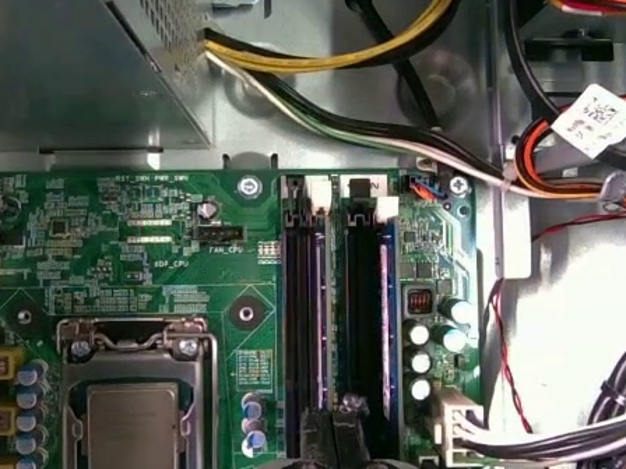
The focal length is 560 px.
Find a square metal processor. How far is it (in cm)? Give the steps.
Pixel: (132, 418)
Edges: (87, 434), (178, 434)
Size in the image = 178 - 87 = 91 px
Physical size ≈ 3.0 cm
Distance = focal length × physical size / size in the image = 560 × 3.0 / 91 = 18.5 cm
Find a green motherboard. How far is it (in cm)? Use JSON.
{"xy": [71, 338], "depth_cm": 18.4}
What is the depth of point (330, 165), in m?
0.202
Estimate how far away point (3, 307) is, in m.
0.187
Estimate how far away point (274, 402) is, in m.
0.189
